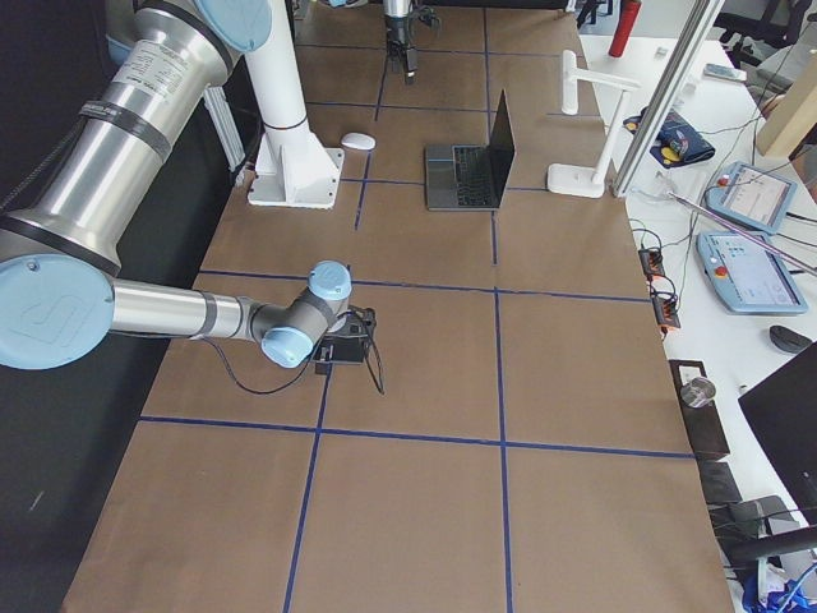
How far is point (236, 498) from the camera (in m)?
0.944
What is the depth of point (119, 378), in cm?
112.2
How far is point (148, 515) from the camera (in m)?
0.928
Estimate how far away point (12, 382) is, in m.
0.790
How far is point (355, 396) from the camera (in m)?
1.068
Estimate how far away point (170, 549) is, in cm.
89.2
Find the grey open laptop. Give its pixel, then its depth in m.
(466, 178), 1.474 m
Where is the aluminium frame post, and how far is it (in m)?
(701, 19), 1.017 m
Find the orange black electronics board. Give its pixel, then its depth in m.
(664, 307), 1.290 m
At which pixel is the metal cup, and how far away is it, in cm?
(697, 392), 108.1 cm
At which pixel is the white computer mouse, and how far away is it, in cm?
(359, 141), 156.3 cm
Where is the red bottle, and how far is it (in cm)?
(627, 18), 200.5 cm
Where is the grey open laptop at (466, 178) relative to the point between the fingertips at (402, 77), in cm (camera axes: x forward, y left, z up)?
10.3, -19.8, -26.7
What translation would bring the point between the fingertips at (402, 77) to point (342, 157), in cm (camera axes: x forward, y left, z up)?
15.9, 19.6, -18.6
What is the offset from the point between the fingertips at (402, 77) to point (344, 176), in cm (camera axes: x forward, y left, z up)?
11.4, 18.6, -26.0
